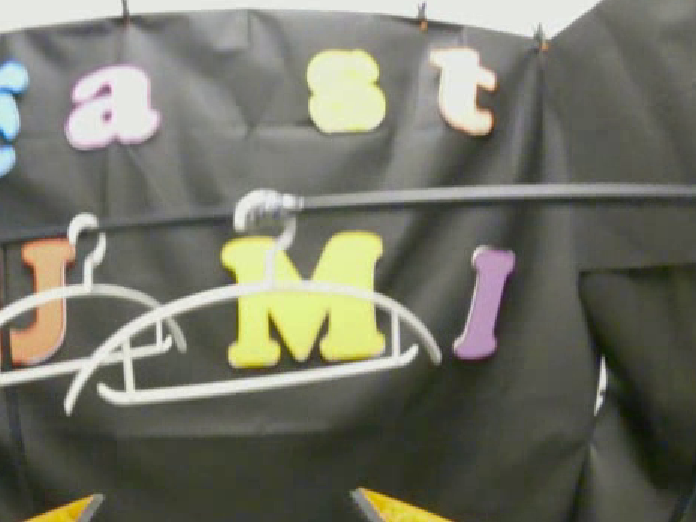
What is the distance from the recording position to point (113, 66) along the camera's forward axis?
2.739ft

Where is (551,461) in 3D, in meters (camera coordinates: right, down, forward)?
(0.478, 0.475, 0.911)

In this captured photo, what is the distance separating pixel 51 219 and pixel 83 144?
18.1 cm

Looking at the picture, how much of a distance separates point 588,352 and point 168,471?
3.096 feet

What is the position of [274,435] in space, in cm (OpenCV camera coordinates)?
(-13.0, 38.3, 86.2)

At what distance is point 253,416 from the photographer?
0.852 meters

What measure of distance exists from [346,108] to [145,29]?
47.4 cm

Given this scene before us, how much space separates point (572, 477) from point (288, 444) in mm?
671

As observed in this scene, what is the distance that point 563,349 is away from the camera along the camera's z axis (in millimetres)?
963

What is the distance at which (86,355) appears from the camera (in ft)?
2.576

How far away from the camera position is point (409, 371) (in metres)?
0.925

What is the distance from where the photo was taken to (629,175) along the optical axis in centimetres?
82.0

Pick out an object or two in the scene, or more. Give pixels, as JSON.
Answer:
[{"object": "black rail", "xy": [476, 195]}]

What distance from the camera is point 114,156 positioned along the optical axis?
817 mm

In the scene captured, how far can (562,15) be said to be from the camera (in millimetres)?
917
